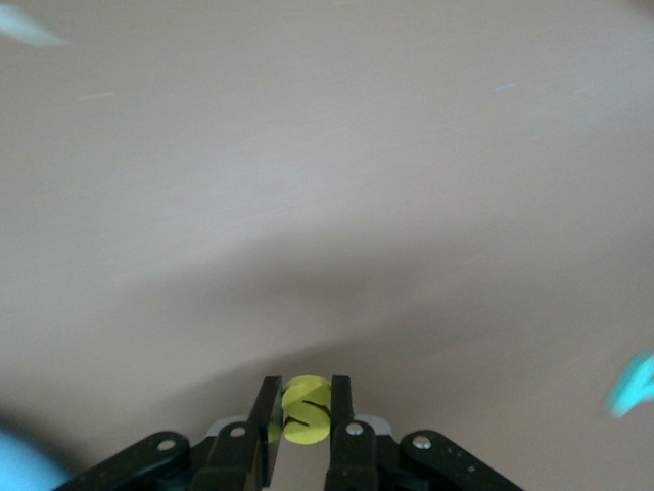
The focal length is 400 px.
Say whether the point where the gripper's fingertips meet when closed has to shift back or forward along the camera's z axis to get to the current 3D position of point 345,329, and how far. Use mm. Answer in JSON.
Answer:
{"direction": "forward", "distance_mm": 50}

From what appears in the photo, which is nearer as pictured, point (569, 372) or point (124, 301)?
point (124, 301)

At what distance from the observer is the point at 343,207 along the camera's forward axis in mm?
211

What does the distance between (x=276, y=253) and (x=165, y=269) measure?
58 millimetres

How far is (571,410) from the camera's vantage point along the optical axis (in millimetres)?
227

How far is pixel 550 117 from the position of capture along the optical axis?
0.22 m

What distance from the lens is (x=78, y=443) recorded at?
20.4 cm

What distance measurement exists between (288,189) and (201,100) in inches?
2.50

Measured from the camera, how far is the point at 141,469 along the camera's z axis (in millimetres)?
99

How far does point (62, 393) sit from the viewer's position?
202mm

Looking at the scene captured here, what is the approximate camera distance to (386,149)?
21.2 cm

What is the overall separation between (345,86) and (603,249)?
172 millimetres

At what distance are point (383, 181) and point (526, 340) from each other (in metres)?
0.12

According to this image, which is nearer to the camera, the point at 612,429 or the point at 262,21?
the point at 262,21

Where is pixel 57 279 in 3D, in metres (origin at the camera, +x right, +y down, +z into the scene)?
(-0.139, 0.015, 0.200)

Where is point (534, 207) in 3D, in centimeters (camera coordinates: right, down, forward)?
(11.5, -2.4, 22.1)

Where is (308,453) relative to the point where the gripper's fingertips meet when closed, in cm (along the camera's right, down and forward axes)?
(-0.2, 4.9, 5.1)

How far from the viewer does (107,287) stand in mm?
203

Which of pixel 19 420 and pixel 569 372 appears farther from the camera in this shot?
pixel 569 372

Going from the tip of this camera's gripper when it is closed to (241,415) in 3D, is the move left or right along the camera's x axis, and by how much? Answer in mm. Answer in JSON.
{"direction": "left", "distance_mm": 37}

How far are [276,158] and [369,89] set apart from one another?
62 mm

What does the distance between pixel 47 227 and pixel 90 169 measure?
3.7cm

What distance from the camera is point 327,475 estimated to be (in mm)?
91

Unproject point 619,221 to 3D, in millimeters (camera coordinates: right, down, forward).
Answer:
(166, -16, 225)

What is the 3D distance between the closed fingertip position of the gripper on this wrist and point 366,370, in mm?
60
